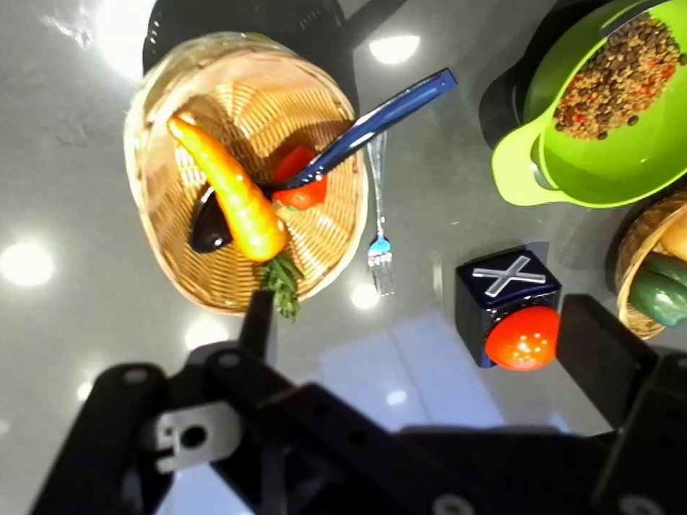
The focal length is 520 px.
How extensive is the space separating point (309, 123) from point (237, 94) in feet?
0.22

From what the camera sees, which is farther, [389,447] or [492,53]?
[492,53]

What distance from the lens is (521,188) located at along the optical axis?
1.573 feet

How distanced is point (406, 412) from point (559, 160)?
42.1cm

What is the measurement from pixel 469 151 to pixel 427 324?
0.775ft

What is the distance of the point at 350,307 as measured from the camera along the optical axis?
62.3 cm

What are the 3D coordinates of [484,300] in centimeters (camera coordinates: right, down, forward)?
(15.7, 4.7, 59.1)

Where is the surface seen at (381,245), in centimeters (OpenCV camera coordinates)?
(4.1, -1.3, 57.5)

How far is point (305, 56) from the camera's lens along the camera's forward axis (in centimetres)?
45.8

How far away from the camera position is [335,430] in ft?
0.28

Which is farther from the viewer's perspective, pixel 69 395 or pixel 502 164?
pixel 69 395

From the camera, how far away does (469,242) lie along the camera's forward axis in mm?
608

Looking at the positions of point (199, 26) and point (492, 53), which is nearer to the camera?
point (199, 26)

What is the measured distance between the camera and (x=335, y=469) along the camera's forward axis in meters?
0.08

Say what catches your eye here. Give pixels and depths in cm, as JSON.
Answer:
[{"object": "box", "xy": [502, 282], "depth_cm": 60.5}, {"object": "fork", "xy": [380, 251], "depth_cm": 58.0}, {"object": "blue-handled spoon", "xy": [394, 110], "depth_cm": 37.7}, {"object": "wicker basket", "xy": [323, 251], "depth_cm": 50.9}]

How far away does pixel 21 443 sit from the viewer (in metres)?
0.66

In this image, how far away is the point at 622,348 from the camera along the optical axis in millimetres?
130

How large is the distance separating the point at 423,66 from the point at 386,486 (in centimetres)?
46.6
